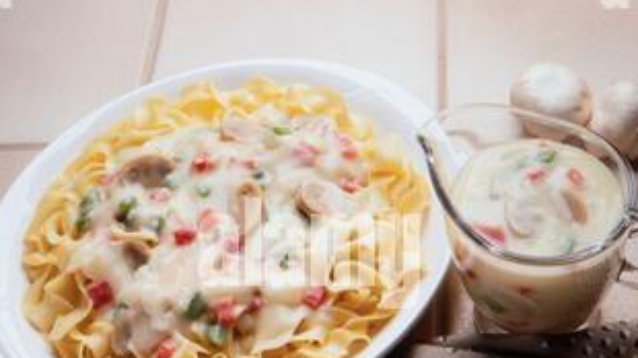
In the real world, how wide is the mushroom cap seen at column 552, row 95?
Roughly 0.048m.
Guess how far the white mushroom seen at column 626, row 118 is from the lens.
Roughly 0.856m.
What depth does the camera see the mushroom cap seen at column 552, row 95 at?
Roughly 0.866m.
